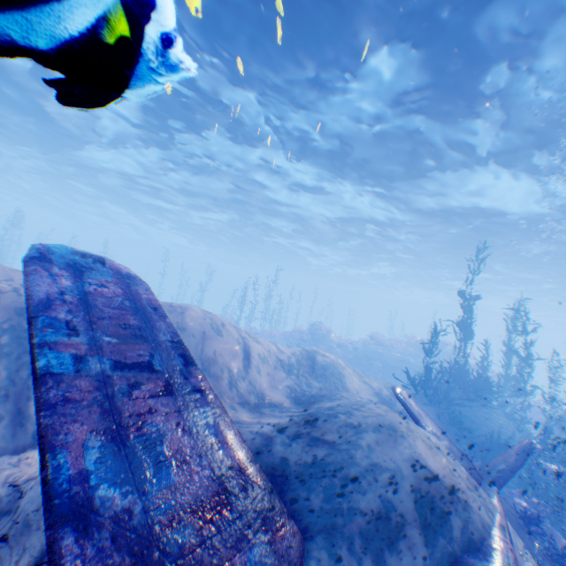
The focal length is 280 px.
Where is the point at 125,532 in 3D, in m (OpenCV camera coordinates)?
(-1.35, 2.13, 2.41)

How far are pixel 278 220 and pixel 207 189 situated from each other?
7.54m

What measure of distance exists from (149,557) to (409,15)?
40.8 feet

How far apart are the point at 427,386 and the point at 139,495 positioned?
11416 mm

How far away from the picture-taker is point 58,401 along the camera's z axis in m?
2.74

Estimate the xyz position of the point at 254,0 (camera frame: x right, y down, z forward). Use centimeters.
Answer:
(-87, -859, 860)

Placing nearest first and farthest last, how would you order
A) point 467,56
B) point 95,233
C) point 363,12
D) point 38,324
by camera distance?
point 38,324 < point 363,12 < point 467,56 < point 95,233

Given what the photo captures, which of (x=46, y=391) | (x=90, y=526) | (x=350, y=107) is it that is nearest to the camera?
(x=90, y=526)

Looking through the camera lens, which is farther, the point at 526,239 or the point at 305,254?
the point at 305,254

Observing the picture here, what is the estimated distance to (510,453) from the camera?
6.76 metres

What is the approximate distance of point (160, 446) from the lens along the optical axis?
10.3 ft

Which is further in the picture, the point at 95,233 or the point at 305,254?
the point at 95,233

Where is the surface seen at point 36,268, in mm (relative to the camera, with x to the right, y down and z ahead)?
(-3141, -186, 3609)

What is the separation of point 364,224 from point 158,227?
34.5m

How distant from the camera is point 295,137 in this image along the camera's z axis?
14.8 m

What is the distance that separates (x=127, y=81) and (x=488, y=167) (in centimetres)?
1741

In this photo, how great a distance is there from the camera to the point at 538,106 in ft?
32.7

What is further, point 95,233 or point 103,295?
point 95,233

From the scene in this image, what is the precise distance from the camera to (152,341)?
4.16 metres

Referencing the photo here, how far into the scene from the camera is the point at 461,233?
2203cm

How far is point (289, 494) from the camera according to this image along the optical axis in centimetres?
415

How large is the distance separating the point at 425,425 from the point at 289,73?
41.4ft

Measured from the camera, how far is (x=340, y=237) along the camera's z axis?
29.7 metres
